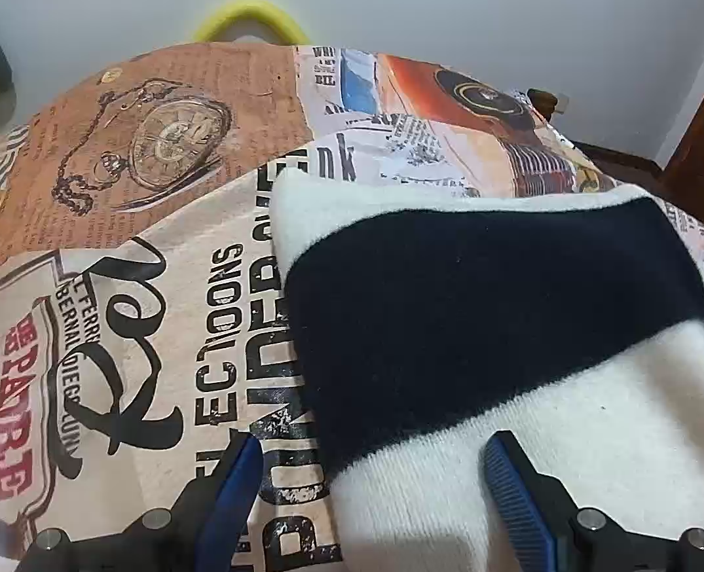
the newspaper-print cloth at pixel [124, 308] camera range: 25.4 cm
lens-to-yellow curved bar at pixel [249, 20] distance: 104.6 cm
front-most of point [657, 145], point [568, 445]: point [568, 445]
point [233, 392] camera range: 19.6 cm
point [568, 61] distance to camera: 131.9 cm
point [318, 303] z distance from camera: 17.5 cm
